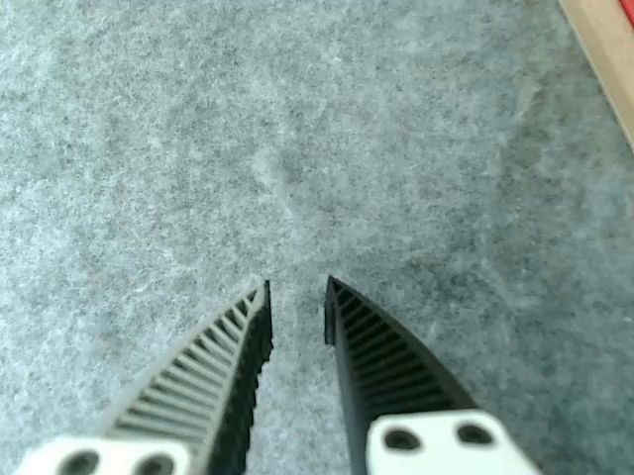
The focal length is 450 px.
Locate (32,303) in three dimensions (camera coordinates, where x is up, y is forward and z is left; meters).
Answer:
(-0.025, 0.174, 0.110)

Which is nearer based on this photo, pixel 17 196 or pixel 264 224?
pixel 264 224

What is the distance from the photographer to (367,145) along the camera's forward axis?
5.95 inches

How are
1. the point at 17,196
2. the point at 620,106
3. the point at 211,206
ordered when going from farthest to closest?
the point at 17,196 → the point at 211,206 → the point at 620,106

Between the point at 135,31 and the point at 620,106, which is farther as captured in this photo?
the point at 135,31

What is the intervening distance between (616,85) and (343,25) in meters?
0.090

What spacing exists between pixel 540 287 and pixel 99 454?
119 millimetres

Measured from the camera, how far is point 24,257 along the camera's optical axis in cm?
17.9

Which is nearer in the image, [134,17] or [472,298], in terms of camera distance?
[472,298]

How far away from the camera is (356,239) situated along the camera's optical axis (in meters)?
0.147

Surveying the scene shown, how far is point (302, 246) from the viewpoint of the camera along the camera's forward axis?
151mm

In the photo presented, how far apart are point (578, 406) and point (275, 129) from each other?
12.8cm

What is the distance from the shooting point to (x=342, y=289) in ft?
0.409

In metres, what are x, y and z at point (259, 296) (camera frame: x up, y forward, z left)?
(-0.016, 0.122, 0.015)

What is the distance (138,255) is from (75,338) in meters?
0.038

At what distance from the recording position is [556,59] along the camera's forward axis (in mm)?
142

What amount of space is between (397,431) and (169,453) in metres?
0.037

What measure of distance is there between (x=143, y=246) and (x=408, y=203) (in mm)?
98

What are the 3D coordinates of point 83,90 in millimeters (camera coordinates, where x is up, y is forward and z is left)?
(60, 183, 95)

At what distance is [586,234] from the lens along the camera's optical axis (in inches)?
5.20

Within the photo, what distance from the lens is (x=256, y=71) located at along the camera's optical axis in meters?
0.166

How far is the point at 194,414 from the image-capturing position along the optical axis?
0.084m

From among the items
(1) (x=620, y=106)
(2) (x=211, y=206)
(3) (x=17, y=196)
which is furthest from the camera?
(3) (x=17, y=196)
